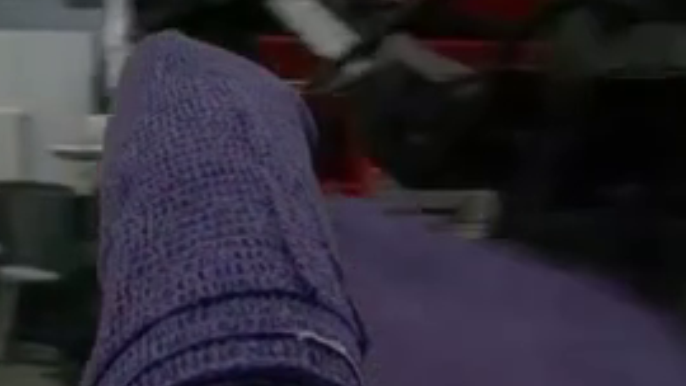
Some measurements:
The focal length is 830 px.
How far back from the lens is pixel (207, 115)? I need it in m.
Around 0.137 metres
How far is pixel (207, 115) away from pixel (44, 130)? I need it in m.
Around 4.324 metres
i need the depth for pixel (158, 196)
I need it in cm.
Around 12.3 centimetres
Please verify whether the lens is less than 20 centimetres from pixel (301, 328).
Yes
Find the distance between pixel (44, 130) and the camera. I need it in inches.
Around 164.3 inches
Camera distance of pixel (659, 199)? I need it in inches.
Around 11.8 inches
